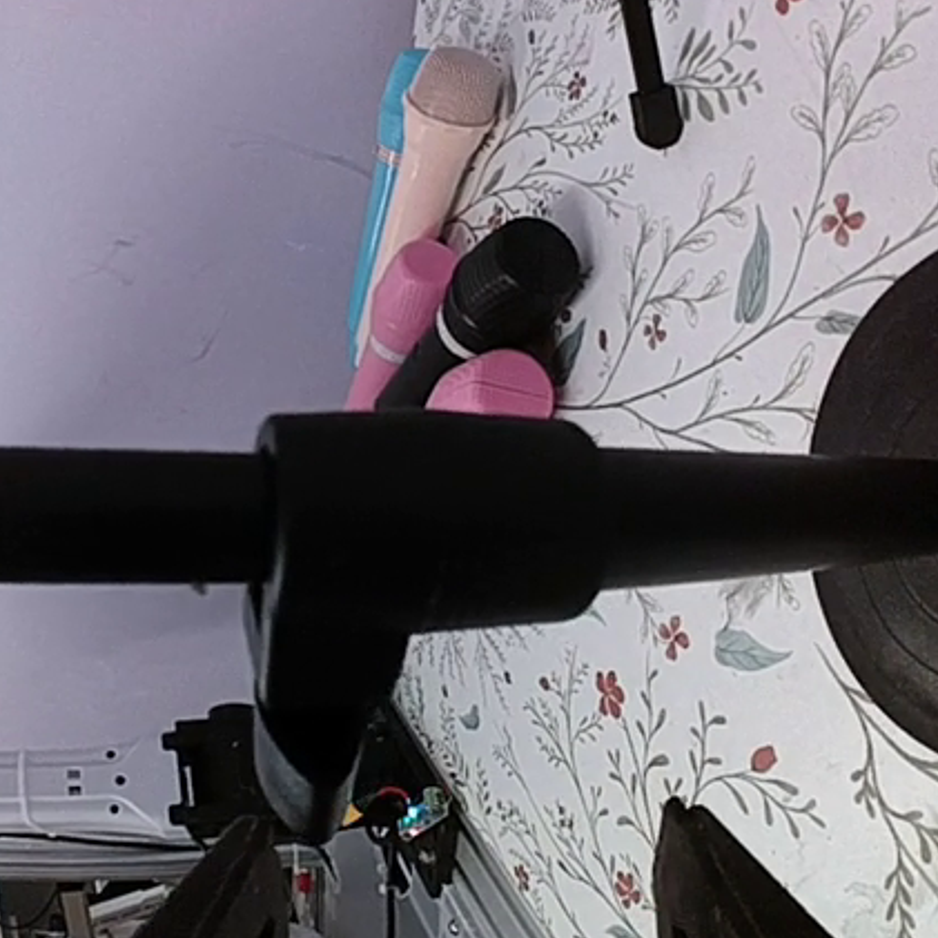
Is the end effector positioned to the left of the microphone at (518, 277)? Return a boolean. True
Can you tell me whether moving the gripper 20 inches forward would bring its fingertips beyond the microphone? Return a boolean. True
